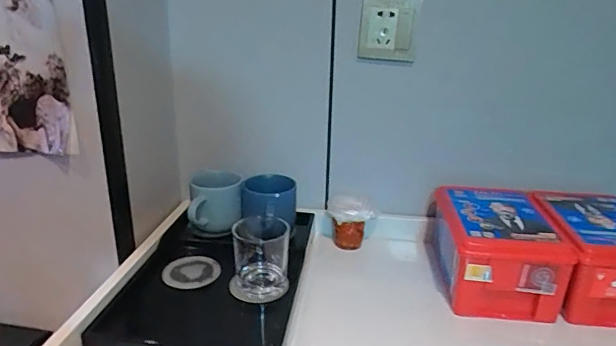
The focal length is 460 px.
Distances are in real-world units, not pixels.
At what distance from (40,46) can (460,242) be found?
580mm

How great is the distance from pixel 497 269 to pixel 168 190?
1.715 feet

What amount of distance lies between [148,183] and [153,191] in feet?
0.054

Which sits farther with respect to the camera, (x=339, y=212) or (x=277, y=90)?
(x=277, y=90)

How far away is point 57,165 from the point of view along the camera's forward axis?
614 millimetres

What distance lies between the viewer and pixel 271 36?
850 mm

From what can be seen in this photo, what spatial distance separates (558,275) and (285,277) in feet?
1.127

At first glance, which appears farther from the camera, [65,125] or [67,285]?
[67,285]

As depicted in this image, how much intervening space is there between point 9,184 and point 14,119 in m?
0.100

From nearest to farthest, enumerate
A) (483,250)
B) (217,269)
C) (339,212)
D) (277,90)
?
1. (483,250)
2. (217,269)
3. (339,212)
4. (277,90)

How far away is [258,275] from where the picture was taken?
0.593m

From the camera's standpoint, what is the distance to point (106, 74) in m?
0.582

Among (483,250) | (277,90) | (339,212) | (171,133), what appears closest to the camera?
(483,250)

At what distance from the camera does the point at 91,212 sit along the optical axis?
25.08 inches

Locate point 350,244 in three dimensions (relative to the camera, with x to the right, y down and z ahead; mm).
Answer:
(67, 113, 723)

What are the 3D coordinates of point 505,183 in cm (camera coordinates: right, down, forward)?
(36.9, 1.9, 85.0)

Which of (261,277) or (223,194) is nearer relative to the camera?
(261,277)

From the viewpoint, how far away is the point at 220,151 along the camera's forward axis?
98.3cm

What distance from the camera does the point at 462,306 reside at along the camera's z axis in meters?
0.590

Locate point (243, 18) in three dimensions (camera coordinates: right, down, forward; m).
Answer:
(-0.121, -0.291, 0.865)

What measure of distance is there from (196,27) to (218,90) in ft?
0.426

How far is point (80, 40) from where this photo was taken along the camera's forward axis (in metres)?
0.570

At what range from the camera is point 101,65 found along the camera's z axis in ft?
1.892
